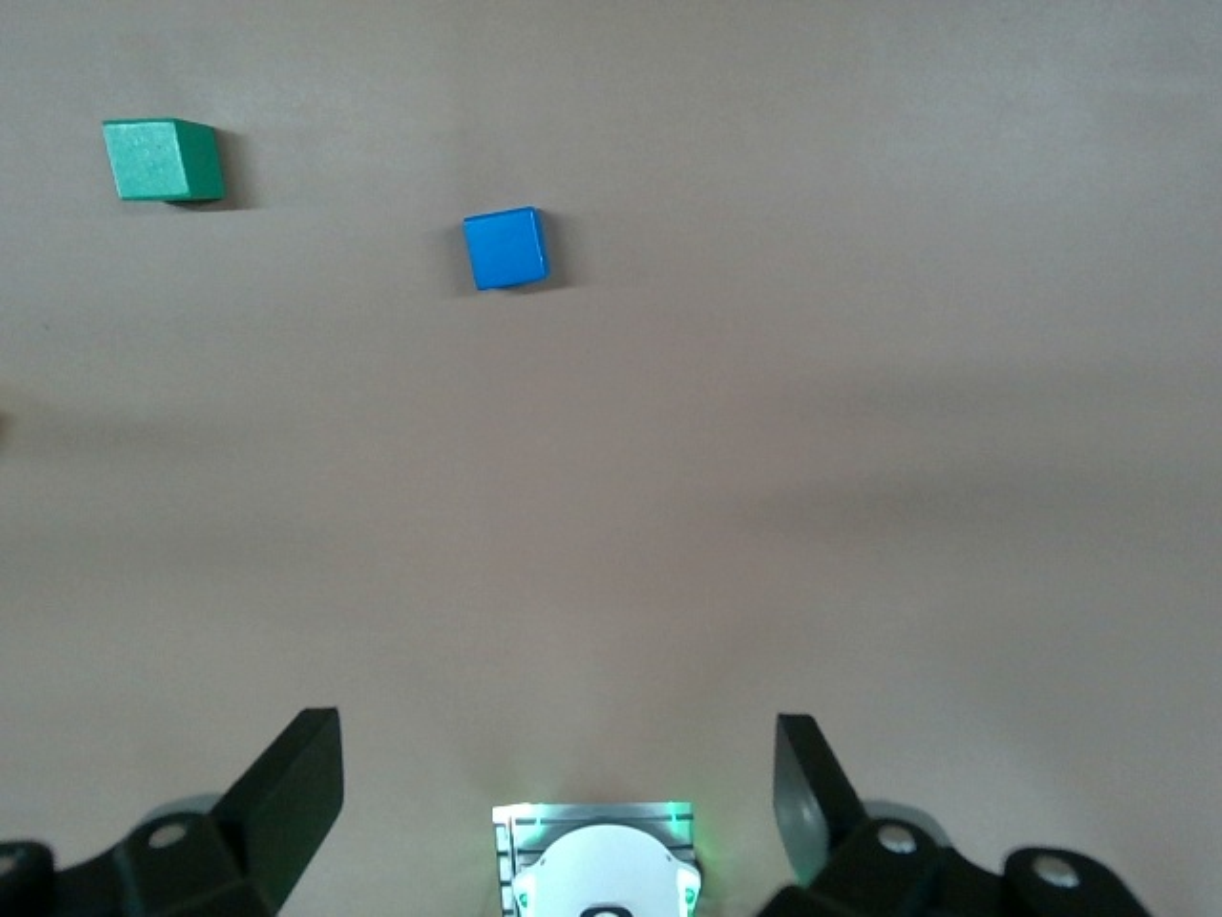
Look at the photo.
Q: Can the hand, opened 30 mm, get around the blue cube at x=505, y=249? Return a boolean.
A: False
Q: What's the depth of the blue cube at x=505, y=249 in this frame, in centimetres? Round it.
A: 52 cm
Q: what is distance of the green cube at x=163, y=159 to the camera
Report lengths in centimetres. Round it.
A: 49 cm
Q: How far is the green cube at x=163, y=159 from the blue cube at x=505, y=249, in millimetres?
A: 233 mm
